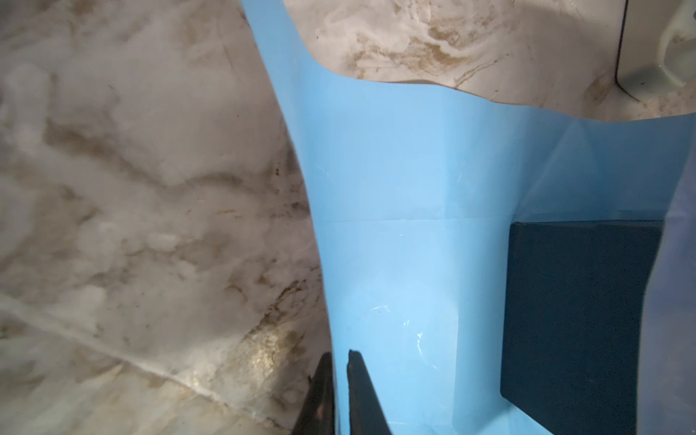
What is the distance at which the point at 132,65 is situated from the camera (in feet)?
0.324

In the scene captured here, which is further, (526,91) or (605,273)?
(526,91)

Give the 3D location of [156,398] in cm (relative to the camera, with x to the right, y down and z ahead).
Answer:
(-8.5, 7.1, 11.1)

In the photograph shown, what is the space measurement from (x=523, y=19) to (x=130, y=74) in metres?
0.236

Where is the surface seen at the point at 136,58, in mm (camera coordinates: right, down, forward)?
(-84, -65, 99)

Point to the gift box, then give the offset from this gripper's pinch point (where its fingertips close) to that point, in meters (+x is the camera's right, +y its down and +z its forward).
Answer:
[576,313], offset (0.134, -0.007, 0.045)

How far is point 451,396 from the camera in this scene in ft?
0.560

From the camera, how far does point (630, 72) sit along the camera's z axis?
7.96 inches

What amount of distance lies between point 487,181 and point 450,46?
83 millimetres

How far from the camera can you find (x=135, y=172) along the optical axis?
0.102 metres

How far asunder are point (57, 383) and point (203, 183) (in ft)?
0.310

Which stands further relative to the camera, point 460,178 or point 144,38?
point 460,178

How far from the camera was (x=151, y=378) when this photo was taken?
109 millimetres

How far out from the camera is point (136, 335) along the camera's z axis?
106mm

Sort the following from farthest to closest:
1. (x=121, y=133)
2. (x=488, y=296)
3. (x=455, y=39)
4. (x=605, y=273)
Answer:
1. (x=488, y=296)
2. (x=455, y=39)
3. (x=605, y=273)
4. (x=121, y=133)

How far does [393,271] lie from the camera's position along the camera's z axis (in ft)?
0.486

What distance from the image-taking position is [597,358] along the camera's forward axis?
0.424ft

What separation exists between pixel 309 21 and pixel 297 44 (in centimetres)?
1.2
